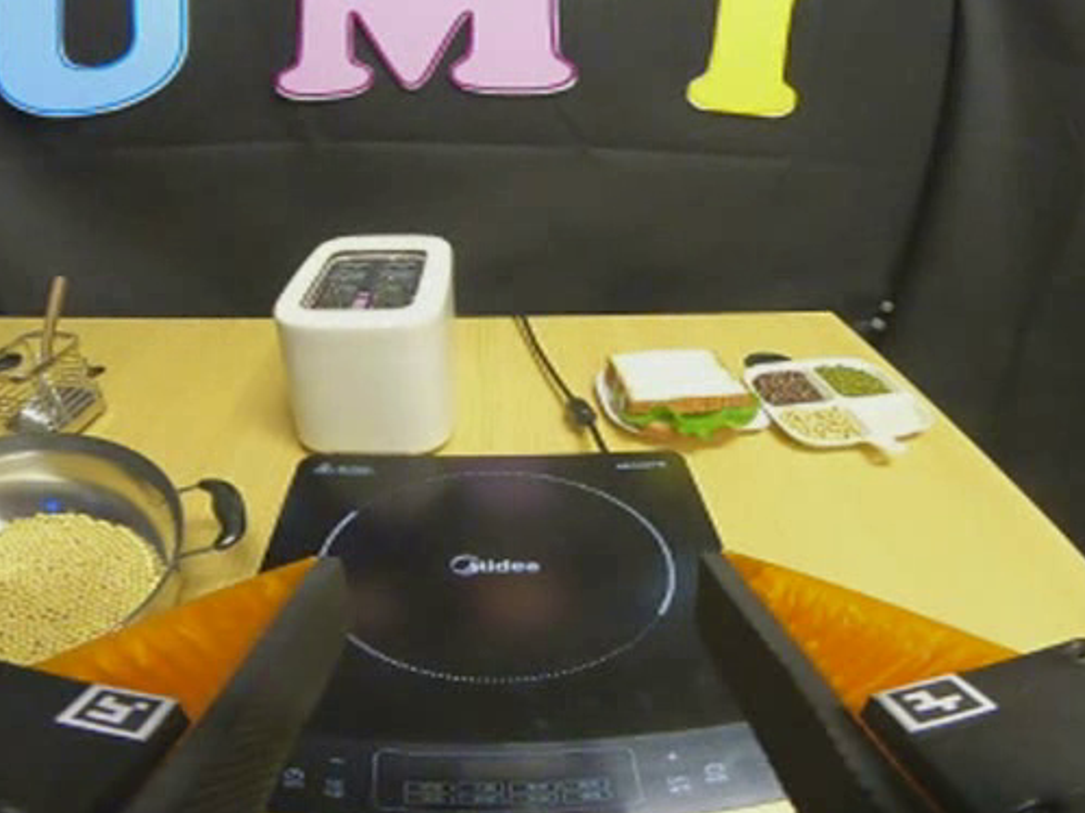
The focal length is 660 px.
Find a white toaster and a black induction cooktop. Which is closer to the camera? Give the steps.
White toaster: pixel (364, 307), depth ≈ 46.9 cm
Black induction cooktop: pixel (527, 709), depth ≈ 26.1 cm
Compare the depths: 26.1 < 46.9
Closer: black induction cooktop
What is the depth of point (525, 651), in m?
0.296
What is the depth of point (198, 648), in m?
0.094
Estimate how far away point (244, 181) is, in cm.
75.3
